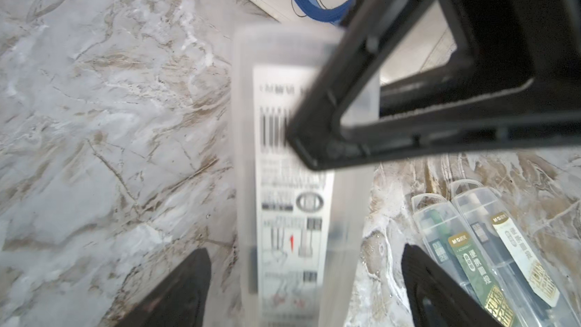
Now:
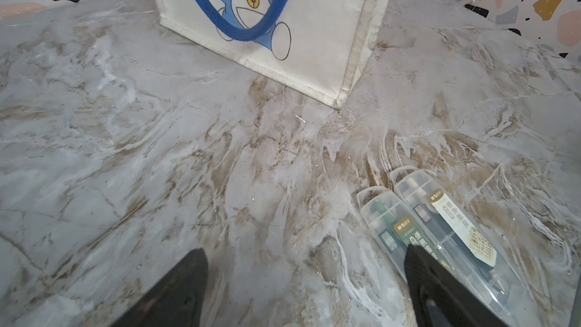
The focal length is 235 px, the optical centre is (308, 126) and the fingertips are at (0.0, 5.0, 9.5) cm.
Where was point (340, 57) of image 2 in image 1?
[419, 52]
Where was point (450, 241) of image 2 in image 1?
[507, 268]
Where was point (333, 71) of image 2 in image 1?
[408, 65]
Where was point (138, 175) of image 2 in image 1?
[211, 135]
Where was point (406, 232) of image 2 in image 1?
[461, 248]
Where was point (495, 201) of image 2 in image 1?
[566, 238]
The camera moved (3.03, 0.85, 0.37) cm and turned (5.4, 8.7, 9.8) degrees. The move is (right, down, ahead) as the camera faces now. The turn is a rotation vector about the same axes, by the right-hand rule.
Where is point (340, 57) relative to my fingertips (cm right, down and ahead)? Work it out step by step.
Match in image 1: (419, 52)
Lens distortion: small
Corrected for the turn = (419, 52) rotated by (-5.4, -8.7, -9.8) degrees = (365, 65)
Parallax in x = 365 - 340 = 25 px
Pixels from centre = 365 - 308 = 57 px
Depth = (focal length × move right - pixels from centre × move ahead) / parallax = (235 × 3.03 - 57 × 0.37) / 25 = (712.05 - 21.09) / 25 = 690.96 / 25 = 27.6 cm
Right of the camera ≈ 3.8 cm
Down from the camera ≈ -7.6 cm
Offset = (right, down, depth) - fingertips = (3.8, -7.6, 27.6) - (0.0, 5.0, 9.5) = (3.8, -12.6, 18.1) cm
Between the fingers? no
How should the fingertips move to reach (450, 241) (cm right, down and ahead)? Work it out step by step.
Match in image 1: (507, 268)
Lens distortion: small
Corrected for the turn = (507, 268) rotated by (-5.4, -8.7, -9.8) degrees = (481, 249)
Parallax in x = 481 - 450 = 31 px
Pixels from centre = 481 - 308 = 173 px
Depth = (focal length × move right - pixels from centre × move ahead) / parallax = (235 × 3.03 - 173 × 0.37) / 31 = (712.05 - 64.01) / 31 = 648.04 / 31 = 20.9 cm
Right of the camera ≈ 12.7 cm
Down from the camera ≈ 9.5 cm
Offset = (right, down, depth) - fingertips = (12.7, 9.5, 20.9) - (0.0, 5.0, 9.5) = (12.7, 4.5, 11.4) cm
Between the fingers? no
